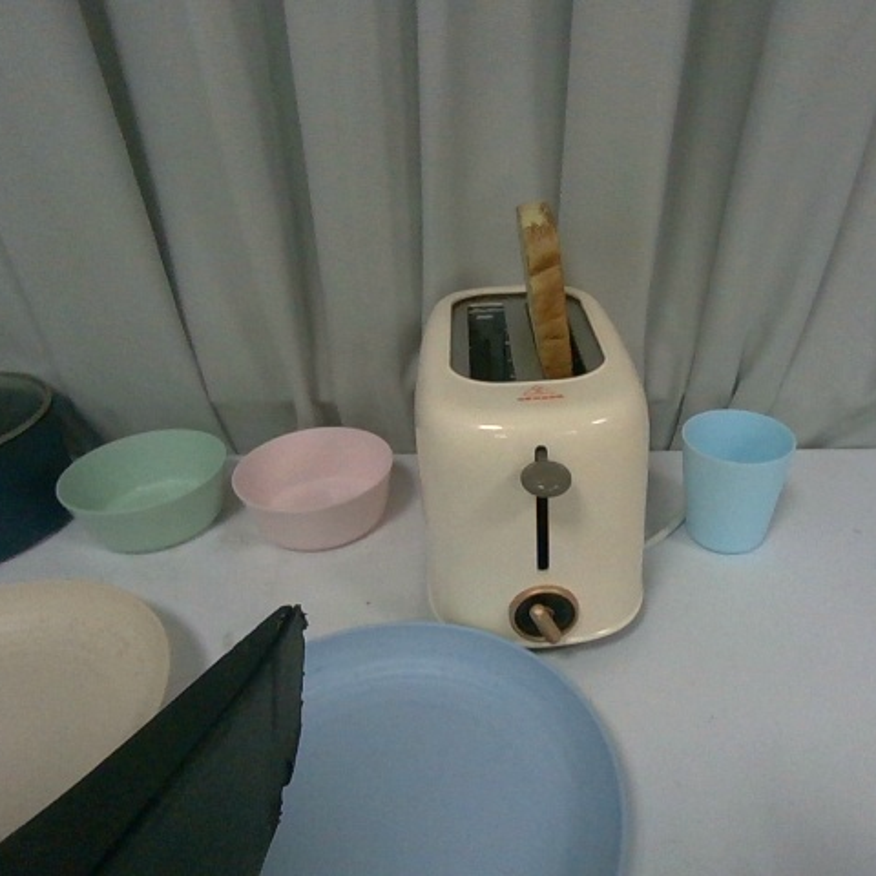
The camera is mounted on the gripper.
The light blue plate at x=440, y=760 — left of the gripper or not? Yes.
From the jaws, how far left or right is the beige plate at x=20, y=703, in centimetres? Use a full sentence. The left/right displacement of the beige plate at x=20, y=703 relative to the tool tip is 28.8 cm left.
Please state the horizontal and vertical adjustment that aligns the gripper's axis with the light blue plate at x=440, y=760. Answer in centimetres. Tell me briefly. Move 4.6 cm left and 25.6 cm down.
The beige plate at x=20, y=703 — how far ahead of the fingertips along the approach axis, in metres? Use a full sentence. The approach-axis offset between the TCP and the beige plate at x=20, y=703 is 0.203 m.
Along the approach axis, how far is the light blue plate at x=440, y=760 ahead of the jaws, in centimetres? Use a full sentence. In the gripper's forward direction, the gap from the tips to the light blue plate at x=440, y=760 measures 16.6 cm.
